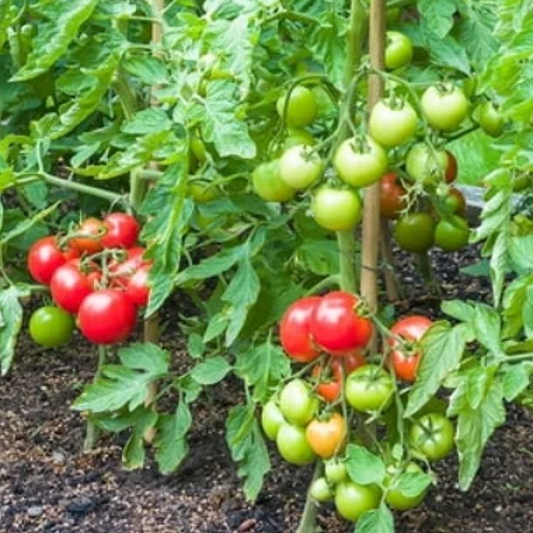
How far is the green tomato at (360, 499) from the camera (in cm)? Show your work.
Edge pixels: (333, 500), (381, 500)
Physical span: about 6.9 cm
Apparent span = 381 - 333 = 48 px
Focal length: about 1580 px
Depth = focal length * physical span / apparent span = 1580 * 6.9 / 48 = 227.1 cm
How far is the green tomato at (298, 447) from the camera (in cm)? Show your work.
Edge pixels: (283, 423), (304, 465)
Physical span: about 6.9 cm
Apparent span = sqrt((304 - 283)^2 + (465 - 423)^2) = 47 px
Depth = focal length * physical span / apparent span = 1580 * 6.9 / 47 = 232.0 cm
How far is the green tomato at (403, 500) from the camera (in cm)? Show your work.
Edge pixels: (422, 467), (394, 511)
Physical span: about 7.5 cm
Apparent span = sqrt((422 - 394)^2 + (511 - 467)^2) = 52 px
Depth = focal length * physical span / apparent span = 1580 * 7.5 / 52 = 227.9 cm
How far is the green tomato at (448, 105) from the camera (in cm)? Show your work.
Edge pixels: (419, 108), (471, 108)
Physical span: about 6.9 cm
Apparent span = 471 - 419 = 52 px
Depth = focal length * physical span / apparent span = 1580 * 6.9 / 52 = 209.7 cm
